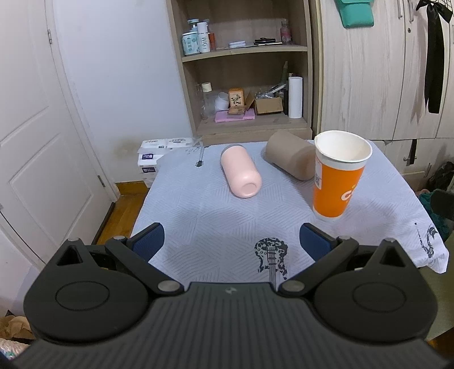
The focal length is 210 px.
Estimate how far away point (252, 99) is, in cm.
92.3
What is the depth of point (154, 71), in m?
1.016
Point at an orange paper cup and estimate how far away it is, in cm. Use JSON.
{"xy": [337, 178], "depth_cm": 26.5}
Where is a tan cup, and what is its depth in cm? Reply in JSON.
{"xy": [289, 158], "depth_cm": 40.5}
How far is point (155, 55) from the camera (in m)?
0.963
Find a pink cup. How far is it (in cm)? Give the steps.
Position in the image: (241, 173)
Opposite edges: (225, 177), (255, 165)
Span in the image = √((255 − 225)² + (177 − 165)²) = 32 px
Actual span ≈ 6.1 cm
Distance from the camera = focal length × actual span / span in the image = 210 × 6.1 / 32 = 40.0 cm
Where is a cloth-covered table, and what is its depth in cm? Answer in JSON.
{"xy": [215, 223], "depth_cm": 36.1}
